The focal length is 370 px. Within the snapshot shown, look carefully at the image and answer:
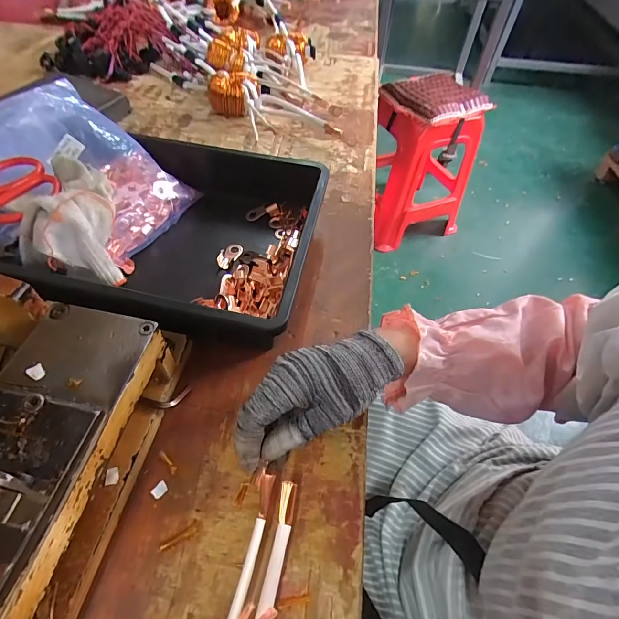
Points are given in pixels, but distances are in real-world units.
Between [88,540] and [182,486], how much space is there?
2.72 inches

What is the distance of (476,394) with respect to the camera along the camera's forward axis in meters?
0.328

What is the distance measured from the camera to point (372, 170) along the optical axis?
551 mm

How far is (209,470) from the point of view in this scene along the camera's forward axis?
0.961ft

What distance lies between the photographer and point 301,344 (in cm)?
37.4

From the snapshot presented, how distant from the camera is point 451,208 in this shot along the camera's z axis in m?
1.331

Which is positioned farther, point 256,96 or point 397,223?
point 397,223

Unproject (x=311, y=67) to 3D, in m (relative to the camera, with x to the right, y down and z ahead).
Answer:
(0.001, -0.481, 0.747)

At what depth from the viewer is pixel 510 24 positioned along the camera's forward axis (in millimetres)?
1560

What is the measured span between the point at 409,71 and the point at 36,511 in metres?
2.164

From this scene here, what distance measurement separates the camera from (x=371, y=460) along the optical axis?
506mm

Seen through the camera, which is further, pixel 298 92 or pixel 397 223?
pixel 397 223

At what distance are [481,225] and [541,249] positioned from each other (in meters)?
0.227

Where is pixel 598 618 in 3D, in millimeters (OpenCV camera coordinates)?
(118, 126, 155)

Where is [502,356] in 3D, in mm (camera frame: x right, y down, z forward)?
(152, 38, 303)

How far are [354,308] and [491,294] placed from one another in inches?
43.13

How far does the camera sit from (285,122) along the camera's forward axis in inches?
24.39

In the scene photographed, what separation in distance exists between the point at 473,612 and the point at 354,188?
475 millimetres

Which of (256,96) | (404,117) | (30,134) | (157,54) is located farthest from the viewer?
(404,117)

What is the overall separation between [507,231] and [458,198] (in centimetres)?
31.6

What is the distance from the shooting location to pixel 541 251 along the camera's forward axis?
4.688 ft

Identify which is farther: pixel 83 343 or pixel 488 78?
pixel 488 78

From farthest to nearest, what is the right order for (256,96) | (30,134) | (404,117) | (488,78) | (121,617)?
1. (488,78)
2. (404,117)
3. (256,96)
4. (30,134)
5. (121,617)
